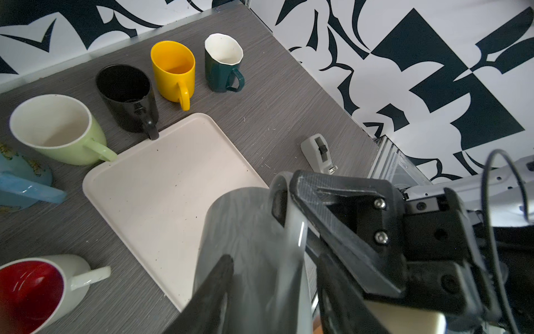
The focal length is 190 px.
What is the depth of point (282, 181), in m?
0.114
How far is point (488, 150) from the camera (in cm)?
56.7
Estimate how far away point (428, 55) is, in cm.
51.4
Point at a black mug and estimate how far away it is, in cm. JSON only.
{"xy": [123, 82], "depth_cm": 35.6}
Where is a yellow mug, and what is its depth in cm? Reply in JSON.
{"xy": [173, 58], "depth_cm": 41.4}
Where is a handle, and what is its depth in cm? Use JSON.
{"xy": [93, 276], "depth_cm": 26.1}
